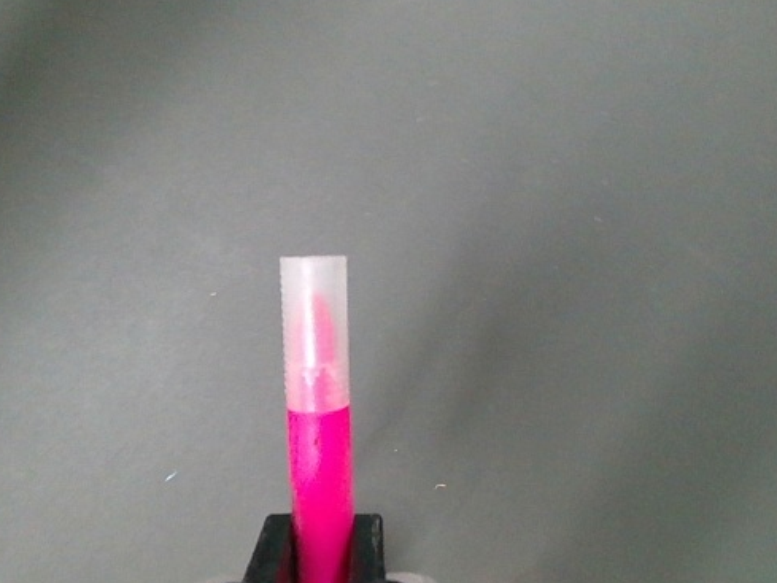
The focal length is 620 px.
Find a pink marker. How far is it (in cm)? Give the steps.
Location: (315, 294)
Edges: (291, 489), (351, 487)
Span in the image = sqrt((351 - 291)^2 + (489 - 487)^2) = 60 px
True span ≈ 1.4 cm
Depth = focal length * true span / span in the image = 620 * 1.4 / 60 = 14.5 cm
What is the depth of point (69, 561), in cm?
45.6
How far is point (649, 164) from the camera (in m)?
0.474
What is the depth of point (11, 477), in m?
0.447
